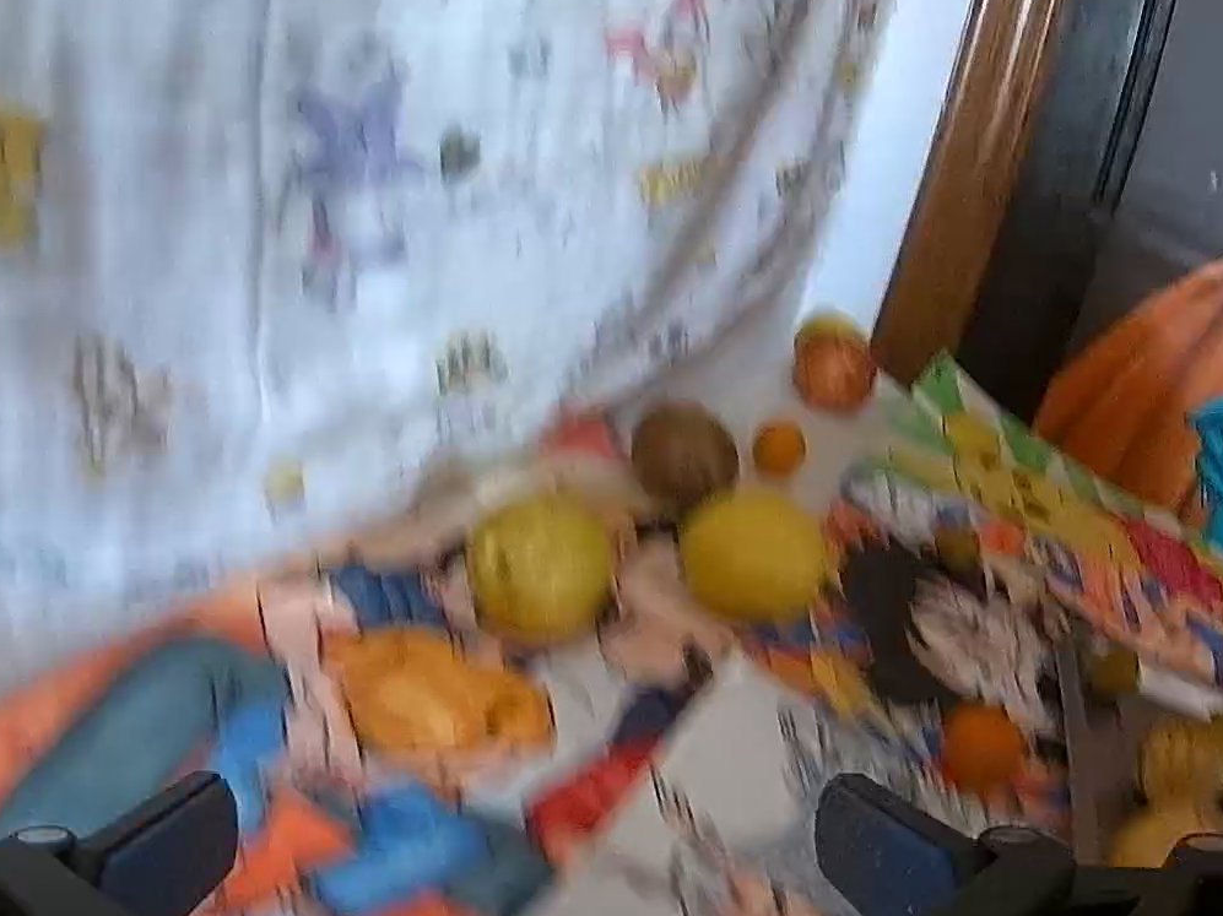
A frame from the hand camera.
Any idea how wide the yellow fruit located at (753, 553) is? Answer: The width across the yellow fruit located at (753, 553) works out to 6.2 centimeters.
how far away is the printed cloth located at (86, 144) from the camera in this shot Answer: From the lens, the printed cloth located at (86, 144) is about 15.7 centimeters away.
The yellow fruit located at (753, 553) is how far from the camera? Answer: From the look of it, the yellow fruit located at (753, 553) is 35.7 centimeters from the camera.
